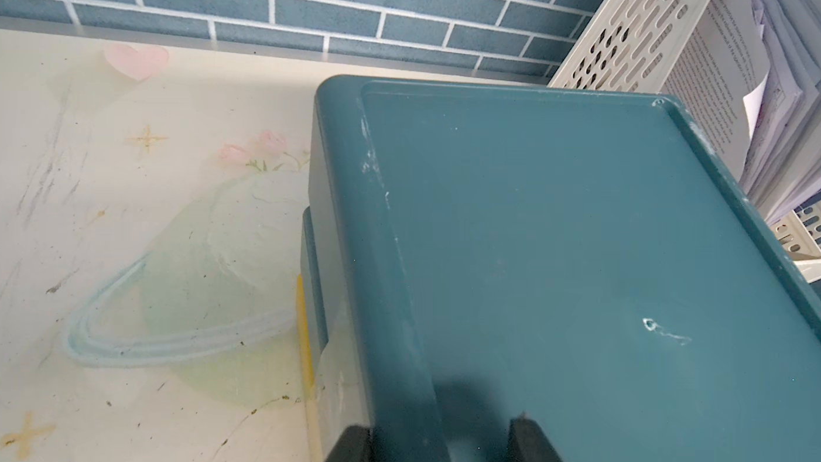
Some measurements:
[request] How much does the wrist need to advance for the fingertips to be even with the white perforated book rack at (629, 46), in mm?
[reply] 338 mm
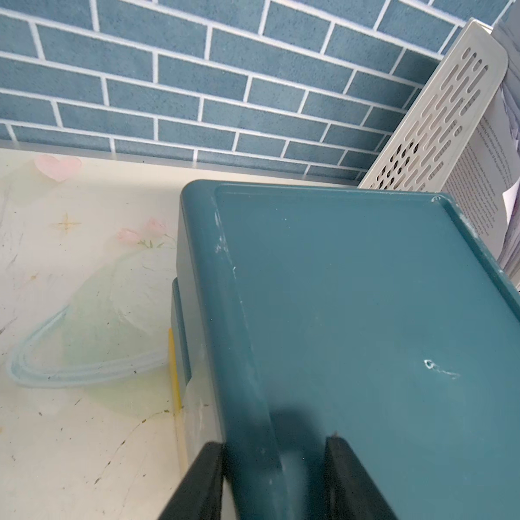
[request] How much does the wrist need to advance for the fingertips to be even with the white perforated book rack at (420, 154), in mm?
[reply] 343 mm
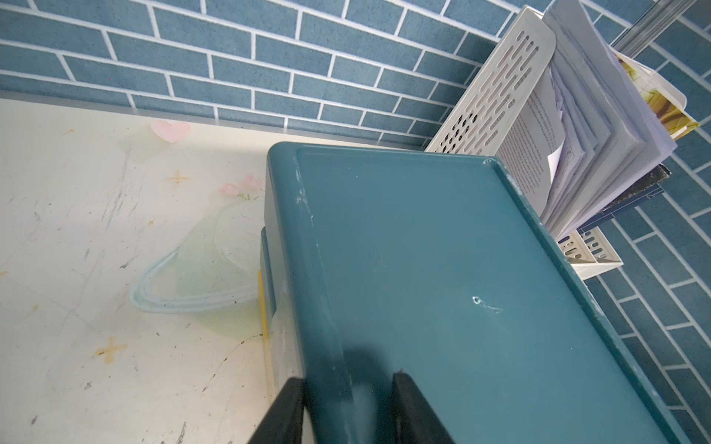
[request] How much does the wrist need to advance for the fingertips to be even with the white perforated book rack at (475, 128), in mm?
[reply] 354 mm
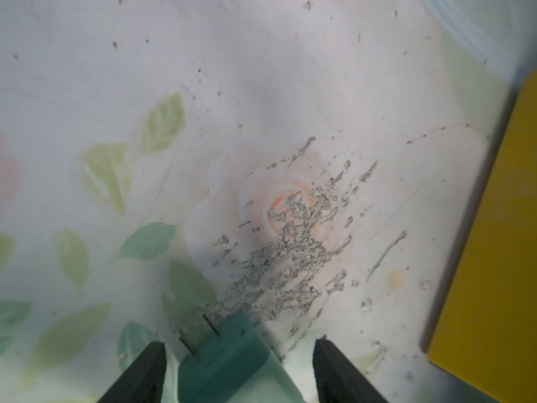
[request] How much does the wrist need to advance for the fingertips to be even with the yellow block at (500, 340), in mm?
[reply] 17 mm
